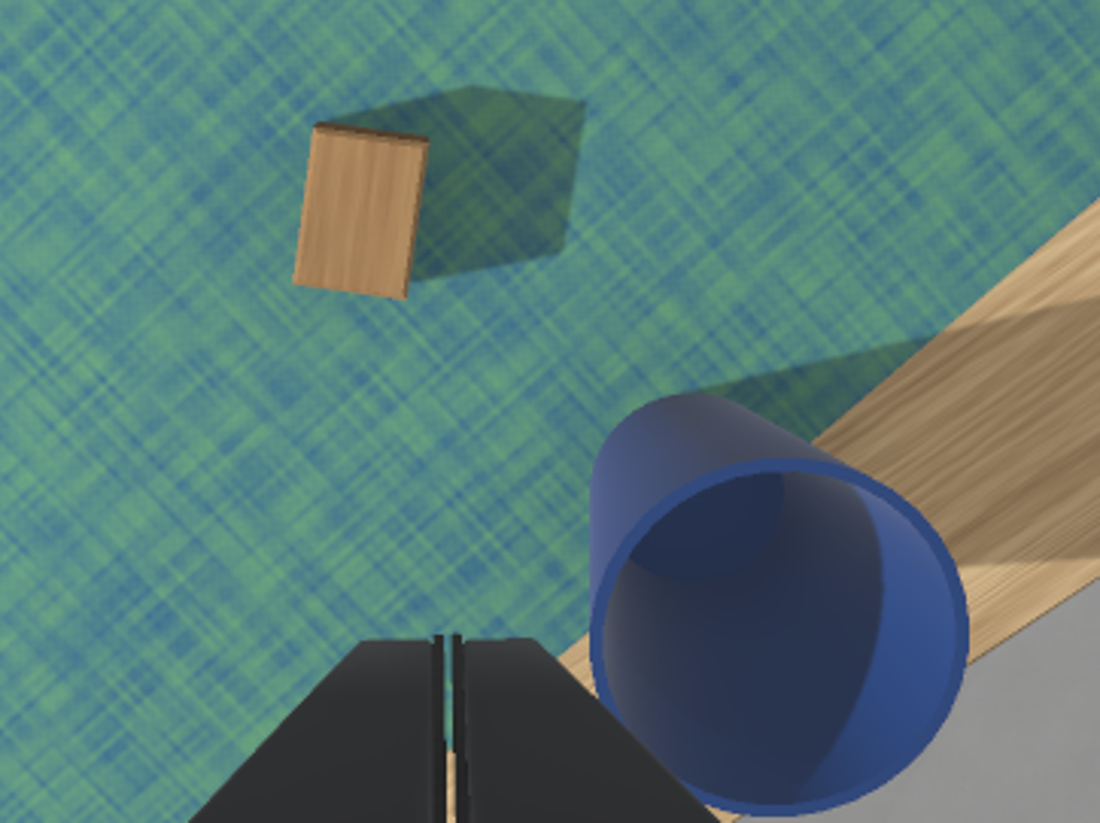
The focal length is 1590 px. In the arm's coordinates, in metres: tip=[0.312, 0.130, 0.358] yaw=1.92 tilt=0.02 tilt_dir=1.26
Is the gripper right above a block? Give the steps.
Block: at (360, 211)
Going straight down, the gripper lands at: (426, 241)
Offset right in the picture ≈ -0.017 m
Offset up in the picture ≈ 0.012 m
Picture right, in the arm's axes = (cos(yaw), sin(yaw)) = (cos(1.92), sin(1.92)) = (-0.342, 0.940)
Picture up, in the arm's axes = (-sin(yaw), cos(yaw)) = (-0.940, -0.342)
Move = offset right × picture right + offset up × picture up = -0.017 × (-0.342, 0.940) + 0.012 × (-0.940, -0.342) = (-0.005, -0.020) m
Goal = tip + move = (0.312, 0.130) + (-0.005, -0.020) = (0.307, 0.110) m
Distance to move = √((-0.005)² + (-0.020)²) = 0.021 m
Lined up (within 0.02 m)? 0.021 ≥ 0.02, so no
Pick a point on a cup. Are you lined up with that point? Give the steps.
Cup: at (767, 611)
Going straight down, the gripper lands at: (426, 241)
Offset right in the picture ≈ 0.090 m
Offset up in the picture ≈ -0.099 m
Picture right, in the arm's axes = (cos(yaw), sin(yaw)) = (cos(1.92), sin(1.92)) = (-0.342, 0.940)
Picture up, in the arm's axes = (-sin(yaw), cos(yaw)) = (-0.940, -0.342)
Move = offset right × picture right + offset up × picture up = 0.090 × (-0.342, 0.940) + (-0.099) × (-0.940, -0.342) = (0.062, 0.118) m
Goal = tip + move = (0.312, 0.130) + (0.062, 0.118) = (0.374, 0.248) m
Distance to move = √(0.062² + 0.118²) = 0.133 m
Lined up (within 0.02 m)? 0.133 ≥ 0.02, so no
